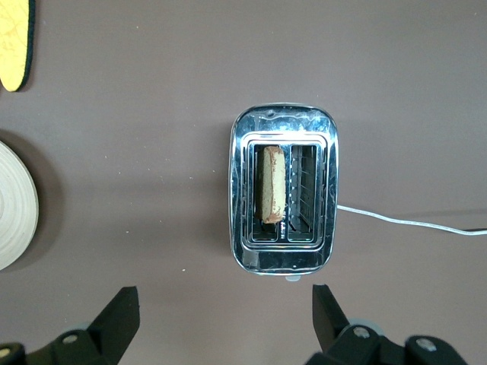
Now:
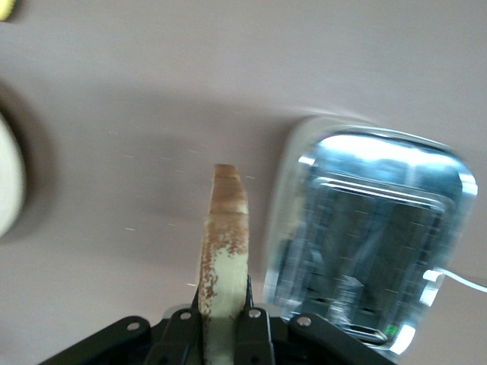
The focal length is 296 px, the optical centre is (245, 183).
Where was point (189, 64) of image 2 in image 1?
[155, 97]
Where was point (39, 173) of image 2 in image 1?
[48, 200]
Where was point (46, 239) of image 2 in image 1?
[57, 254]
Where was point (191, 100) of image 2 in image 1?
[160, 122]
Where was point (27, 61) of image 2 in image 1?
[35, 115]
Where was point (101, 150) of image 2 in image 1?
[97, 172]
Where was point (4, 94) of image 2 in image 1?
[18, 143]
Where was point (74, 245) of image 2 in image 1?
[82, 255]
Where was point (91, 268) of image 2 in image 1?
[98, 273]
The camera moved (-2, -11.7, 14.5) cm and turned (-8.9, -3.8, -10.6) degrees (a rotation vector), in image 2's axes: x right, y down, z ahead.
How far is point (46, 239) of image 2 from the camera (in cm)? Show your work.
Match in image 1: (57, 254)
Lens distortion: small
Corrected for the turn = (57, 254) rotated by (8.9, 3.8, 10.6) degrees = (81, 173)
Disparity in y = 173 - 239 = -66 px
Pixels from centre = 173 - 183 = -10 px
Depth = (focal length × move down - pixels from centre × move ahead) / disparity = (296 × (-11.7) - (-10) × 14.5) / (-66) = (-3463.2 - (-145)) / (-66) = -3318.2 / (-66) = 50.3 cm
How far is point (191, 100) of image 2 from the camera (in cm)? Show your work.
Match in image 1: (160, 122)
Lens distortion: small
Corrected for the turn = (160, 122) rotated by (8.9, 3.8, 10.6) degrees = (195, 60)
Disparity in y = 60 - 100 = -40 px
Pixels from centre = 60 - 183 = -123 px
Depth = (focal length × move down - pixels from centre × move ahead) / disparity = (296 × (-11.7) - (-123) × 14.5) / (-40) = (-3463.2 - (-1783.5)) / (-40) = -1679.7 / (-40) = 42.0 cm
